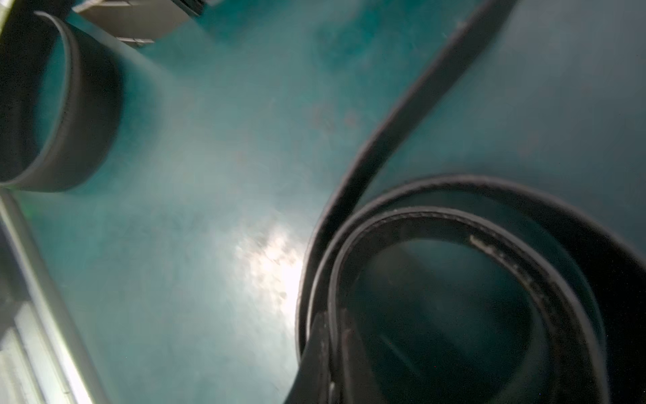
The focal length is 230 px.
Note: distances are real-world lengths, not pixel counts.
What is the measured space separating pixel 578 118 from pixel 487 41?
0.06 metres

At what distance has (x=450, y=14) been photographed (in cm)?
13.3

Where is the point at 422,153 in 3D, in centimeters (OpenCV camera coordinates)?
(5.4, -2.4, 12.8)

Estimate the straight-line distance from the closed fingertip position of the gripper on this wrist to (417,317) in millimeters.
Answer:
46

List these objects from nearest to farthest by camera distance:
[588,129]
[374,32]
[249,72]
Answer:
[588,129] < [374,32] < [249,72]

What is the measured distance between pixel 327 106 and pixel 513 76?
0.10 meters

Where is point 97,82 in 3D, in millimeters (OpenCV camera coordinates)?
(-195, -92, 192)

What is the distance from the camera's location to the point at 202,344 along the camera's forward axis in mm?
154

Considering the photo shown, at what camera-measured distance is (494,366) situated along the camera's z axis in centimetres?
9.8

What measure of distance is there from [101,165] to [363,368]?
271 millimetres

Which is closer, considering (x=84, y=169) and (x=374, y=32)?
(x=374, y=32)

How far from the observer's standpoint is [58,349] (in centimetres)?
19.1

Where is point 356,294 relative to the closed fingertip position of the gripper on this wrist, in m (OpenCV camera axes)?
(0.015, -0.004, 0.024)

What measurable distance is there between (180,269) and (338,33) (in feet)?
0.63

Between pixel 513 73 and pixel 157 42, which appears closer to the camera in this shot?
pixel 513 73

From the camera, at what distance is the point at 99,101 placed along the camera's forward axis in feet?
0.63

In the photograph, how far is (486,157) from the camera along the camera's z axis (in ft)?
0.39

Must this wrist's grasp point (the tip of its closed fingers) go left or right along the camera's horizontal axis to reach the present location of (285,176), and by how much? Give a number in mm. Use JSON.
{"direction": "left", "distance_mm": 28}

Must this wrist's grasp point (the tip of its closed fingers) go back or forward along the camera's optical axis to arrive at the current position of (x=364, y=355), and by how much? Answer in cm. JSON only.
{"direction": "back", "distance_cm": 2.3}

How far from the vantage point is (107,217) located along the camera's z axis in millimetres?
197

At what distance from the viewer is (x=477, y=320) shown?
0.10m

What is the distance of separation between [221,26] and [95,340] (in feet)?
0.86

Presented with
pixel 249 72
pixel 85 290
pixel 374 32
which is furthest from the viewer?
pixel 85 290

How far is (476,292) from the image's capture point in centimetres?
10.4

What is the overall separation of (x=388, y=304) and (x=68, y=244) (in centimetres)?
28.6

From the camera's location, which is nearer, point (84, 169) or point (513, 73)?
point (513, 73)

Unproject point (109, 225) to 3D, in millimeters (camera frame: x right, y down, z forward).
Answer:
(-189, 21, 195)
